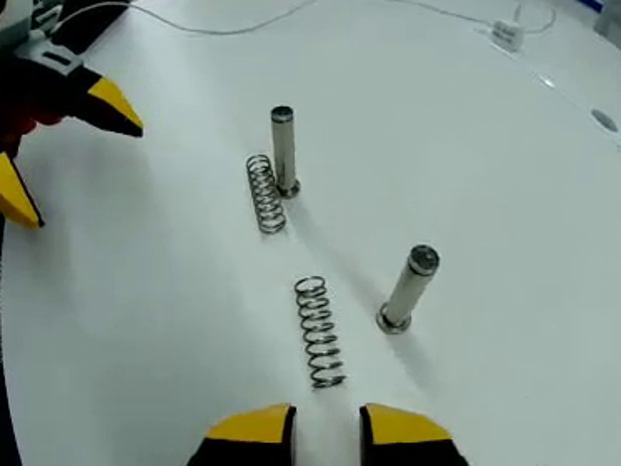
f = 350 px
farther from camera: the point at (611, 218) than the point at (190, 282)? yes
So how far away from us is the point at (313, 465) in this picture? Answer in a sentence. I'd say 12.8 cm.
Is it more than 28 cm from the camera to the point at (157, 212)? no
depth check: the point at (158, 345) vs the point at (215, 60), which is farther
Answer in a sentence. The point at (215, 60) is further away.
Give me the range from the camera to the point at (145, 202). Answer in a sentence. It's about 21.3 cm away.
